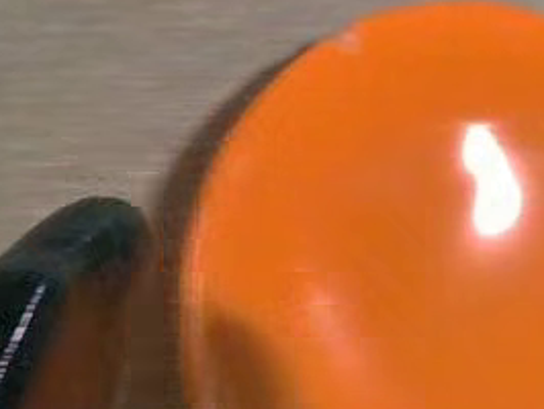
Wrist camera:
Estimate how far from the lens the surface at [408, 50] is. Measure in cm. 25.3 centimeters
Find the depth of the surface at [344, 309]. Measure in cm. 17.5 centimeters
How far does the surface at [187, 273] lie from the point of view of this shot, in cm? 17.1 centimeters
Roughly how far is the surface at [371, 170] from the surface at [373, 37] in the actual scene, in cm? 5.8 centimeters
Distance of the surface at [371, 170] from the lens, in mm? 214 millimeters
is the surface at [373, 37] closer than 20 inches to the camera yes
